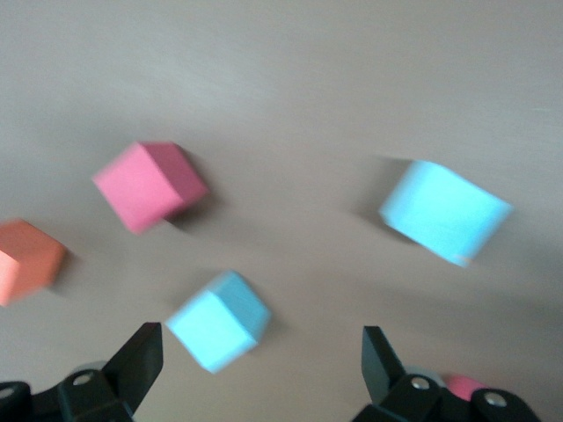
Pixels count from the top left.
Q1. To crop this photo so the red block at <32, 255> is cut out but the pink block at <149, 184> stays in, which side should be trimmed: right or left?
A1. Left

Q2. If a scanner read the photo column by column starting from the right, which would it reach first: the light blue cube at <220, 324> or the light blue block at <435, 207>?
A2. The light blue block

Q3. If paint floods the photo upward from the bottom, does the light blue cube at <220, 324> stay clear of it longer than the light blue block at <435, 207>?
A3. No

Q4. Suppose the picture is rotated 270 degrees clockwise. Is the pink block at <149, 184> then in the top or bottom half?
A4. Bottom

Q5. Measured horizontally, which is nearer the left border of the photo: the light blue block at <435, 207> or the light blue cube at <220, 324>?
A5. The light blue cube

